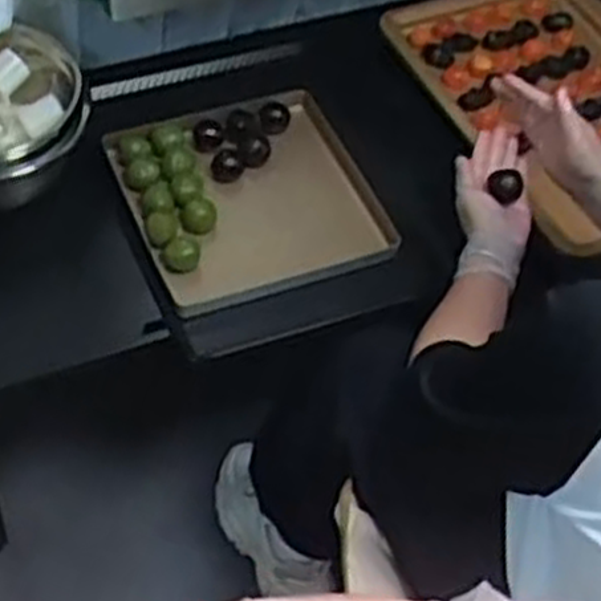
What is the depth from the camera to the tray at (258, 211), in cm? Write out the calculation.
Edge pixels: (137, 229), (355, 164)
True size parallel to the image plane ≈ 28.7 cm
Size in the image = sqrt((355 - 137)^2 + (229 - 164)^2) = 227 px
Focal length ≈ 1040 px
Depth = focal length * true size / size in the image = 1040 * 28.7 / 227 = 131.5 cm
